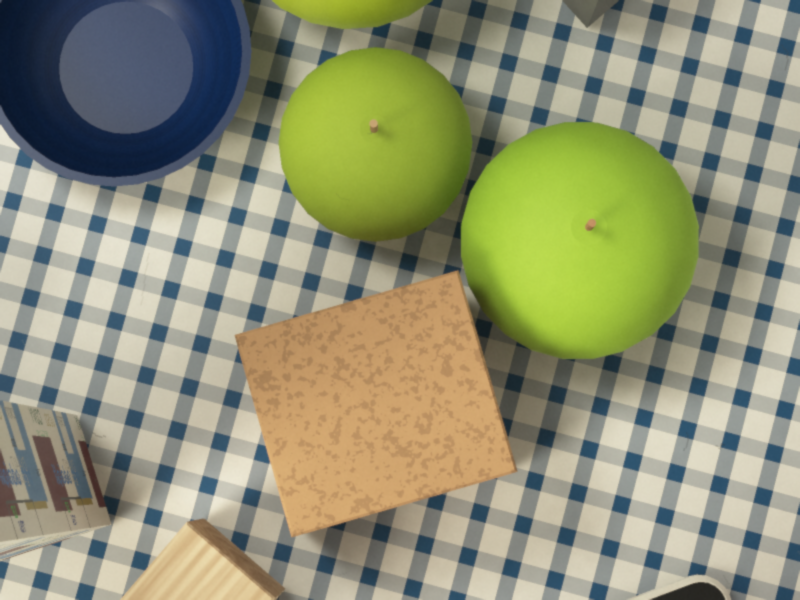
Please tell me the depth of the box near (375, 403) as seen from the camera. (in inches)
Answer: About 23.9 inches
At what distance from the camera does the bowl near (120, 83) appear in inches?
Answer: About 26.8 inches
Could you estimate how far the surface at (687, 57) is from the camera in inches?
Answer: About 27.0 inches
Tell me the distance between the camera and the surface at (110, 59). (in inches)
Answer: About 26.8 inches
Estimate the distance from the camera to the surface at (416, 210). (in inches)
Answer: About 25.0 inches
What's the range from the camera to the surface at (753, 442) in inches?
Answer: About 26.5 inches
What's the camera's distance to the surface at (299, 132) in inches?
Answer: About 24.9 inches
